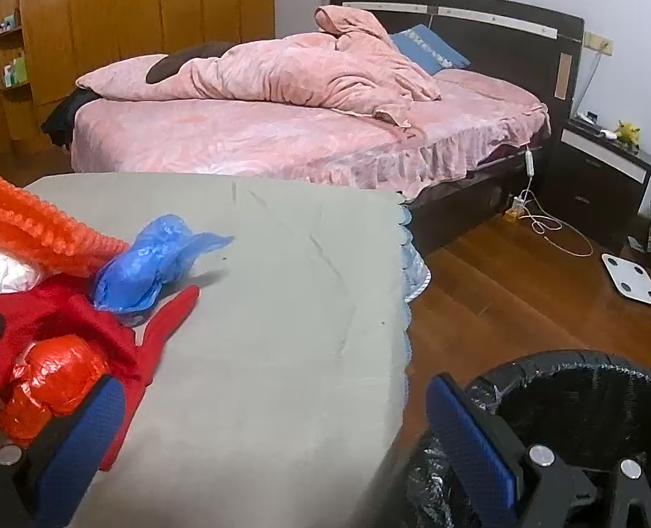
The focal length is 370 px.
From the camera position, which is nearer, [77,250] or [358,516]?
[358,516]

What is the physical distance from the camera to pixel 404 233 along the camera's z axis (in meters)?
0.388

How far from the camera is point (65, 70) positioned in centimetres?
206.6

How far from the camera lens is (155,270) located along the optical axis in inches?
9.55

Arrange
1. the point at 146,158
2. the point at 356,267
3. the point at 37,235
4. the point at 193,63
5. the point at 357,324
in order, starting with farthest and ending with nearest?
the point at 193,63, the point at 146,158, the point at 356,267, the point at 357,324, the point at 37,235

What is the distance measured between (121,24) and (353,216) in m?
3.049

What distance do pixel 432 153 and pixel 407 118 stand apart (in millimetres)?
121

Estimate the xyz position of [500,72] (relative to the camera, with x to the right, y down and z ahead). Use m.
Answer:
(1.022, -1.080, 1.735)

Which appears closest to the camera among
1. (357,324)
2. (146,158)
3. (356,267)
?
(357,324)

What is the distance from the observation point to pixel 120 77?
4.238 feet

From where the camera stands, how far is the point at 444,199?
3.572 ft

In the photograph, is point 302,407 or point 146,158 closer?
point 302,407

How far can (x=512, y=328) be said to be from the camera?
38.30 inches

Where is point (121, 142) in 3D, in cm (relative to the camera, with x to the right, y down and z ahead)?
(-47.2, -29.5, 75.0)

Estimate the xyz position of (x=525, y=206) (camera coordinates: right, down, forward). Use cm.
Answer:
(95.0, -27.4, 155.6)

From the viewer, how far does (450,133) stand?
1.037 meters

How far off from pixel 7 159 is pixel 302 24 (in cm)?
285.0

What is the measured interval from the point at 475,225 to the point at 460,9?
1.448 m

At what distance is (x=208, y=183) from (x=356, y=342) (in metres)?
0.299

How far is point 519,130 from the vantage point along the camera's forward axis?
1.351 m

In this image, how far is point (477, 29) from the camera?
172.8 centimetres

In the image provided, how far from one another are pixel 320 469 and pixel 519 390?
0.413ft

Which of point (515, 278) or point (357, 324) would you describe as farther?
point (515, 278)
